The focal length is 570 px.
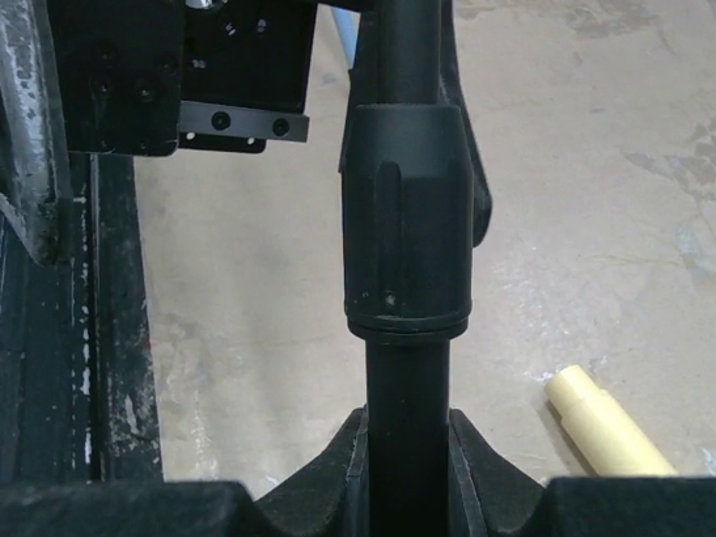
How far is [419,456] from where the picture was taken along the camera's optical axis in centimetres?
10.6

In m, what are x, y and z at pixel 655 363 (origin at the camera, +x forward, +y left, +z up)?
(0.316, -0.175, -0.056)

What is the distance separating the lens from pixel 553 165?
1.371 feet

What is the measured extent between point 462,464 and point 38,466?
1.090 feet

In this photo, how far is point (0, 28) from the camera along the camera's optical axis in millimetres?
101

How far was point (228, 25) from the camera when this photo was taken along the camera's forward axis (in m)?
0.18

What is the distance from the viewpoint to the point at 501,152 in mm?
434

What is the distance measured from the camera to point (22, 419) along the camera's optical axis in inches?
14.36

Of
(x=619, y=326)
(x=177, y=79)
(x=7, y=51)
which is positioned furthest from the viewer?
(x=619, y=326)

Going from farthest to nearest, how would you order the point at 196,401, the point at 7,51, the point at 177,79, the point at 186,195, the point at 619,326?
the point at 186,195 → the point at 196,401 → the point at 619,326 → the point at 177,79 → the point at 7,51

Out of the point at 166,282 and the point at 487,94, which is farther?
the point at 487,94

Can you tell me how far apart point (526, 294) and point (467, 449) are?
0.27 m

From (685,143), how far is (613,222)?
9.9 centimetres

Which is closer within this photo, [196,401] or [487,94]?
[196,401]

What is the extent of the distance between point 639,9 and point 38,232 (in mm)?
571

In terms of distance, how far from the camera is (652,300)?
340 mm

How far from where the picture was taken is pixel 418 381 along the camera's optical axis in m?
0.10

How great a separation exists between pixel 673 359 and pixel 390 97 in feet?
0.96

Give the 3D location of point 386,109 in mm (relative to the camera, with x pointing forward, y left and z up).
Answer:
(97, -5, 27)

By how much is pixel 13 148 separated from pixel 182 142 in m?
0.09

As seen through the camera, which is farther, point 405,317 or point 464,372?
point 464,372

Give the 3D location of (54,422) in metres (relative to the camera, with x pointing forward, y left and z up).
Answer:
(0.362, 0.183, -0.094)

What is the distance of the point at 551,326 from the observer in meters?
0.34
